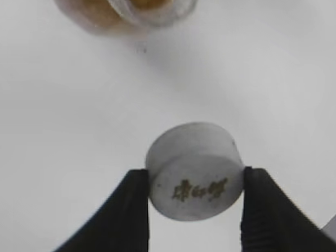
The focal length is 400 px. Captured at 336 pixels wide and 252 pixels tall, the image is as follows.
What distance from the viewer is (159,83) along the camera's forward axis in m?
0.37

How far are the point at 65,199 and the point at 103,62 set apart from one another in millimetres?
138

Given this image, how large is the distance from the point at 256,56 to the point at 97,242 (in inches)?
12.83

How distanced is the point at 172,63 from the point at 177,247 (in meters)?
0.21

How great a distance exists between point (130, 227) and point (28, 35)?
10.66 inches

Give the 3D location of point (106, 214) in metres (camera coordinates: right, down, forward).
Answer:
(-0.014, 0.020, 0.093)

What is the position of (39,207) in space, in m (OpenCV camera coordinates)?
(-0.119, 0.075, 0.387)

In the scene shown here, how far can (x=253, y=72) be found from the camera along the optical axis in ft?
1.26

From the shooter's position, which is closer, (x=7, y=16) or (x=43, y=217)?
(x=7, y=16)

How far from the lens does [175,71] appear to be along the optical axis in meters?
0.37

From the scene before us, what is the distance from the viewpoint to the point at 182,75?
369 millimetres

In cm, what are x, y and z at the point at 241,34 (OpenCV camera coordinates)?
(6.8, -8.5, 36.7)

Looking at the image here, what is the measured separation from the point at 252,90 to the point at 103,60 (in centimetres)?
14.7

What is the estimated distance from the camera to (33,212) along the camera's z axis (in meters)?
0.39

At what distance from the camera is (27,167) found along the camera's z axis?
1.211 ft

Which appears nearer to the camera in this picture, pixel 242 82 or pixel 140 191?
pixel 140 191

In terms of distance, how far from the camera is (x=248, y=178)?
10.9cm

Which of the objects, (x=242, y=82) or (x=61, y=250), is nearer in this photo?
(x=61, y=250)

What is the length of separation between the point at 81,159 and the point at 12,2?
0.14 metres

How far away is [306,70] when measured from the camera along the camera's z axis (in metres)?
0.40

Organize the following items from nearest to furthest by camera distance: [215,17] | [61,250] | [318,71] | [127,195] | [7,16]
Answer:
[61,250]
[127,195]
[7,16]
[215,17]
[318,71]

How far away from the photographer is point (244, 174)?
0.370 feet

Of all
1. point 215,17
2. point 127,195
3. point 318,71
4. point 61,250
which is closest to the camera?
point 61,250
